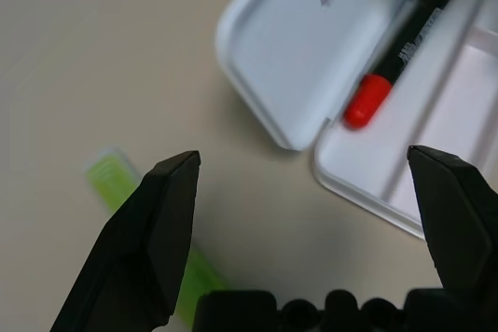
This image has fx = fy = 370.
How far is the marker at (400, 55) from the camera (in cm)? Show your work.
Physical span ≈ 1.3 cm
Endpoints: (389, 48), (409, 61)
Apparent span = √((409 - 389)² + (61 - 48)²) = 24 px
Depth = focal length × physical span / apparent span = 370 × 1.3 / 24 = 20.0 cm
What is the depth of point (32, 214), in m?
0.192
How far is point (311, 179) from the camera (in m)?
0.197
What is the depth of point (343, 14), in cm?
19.7
